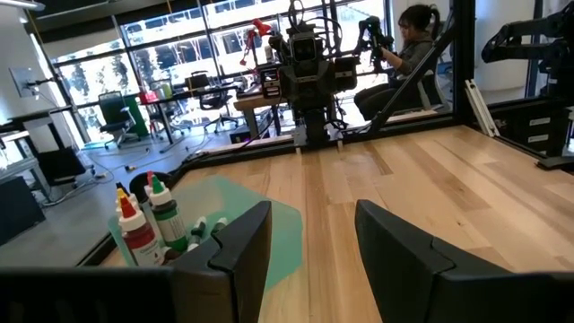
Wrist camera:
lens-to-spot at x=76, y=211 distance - 288 cm
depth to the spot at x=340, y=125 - 77 cm
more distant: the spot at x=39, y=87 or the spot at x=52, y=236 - the spot at x=39, y=87
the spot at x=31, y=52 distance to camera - 379 cm
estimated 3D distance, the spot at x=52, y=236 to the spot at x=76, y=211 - 48 cm
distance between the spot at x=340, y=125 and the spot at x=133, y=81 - 449 cm
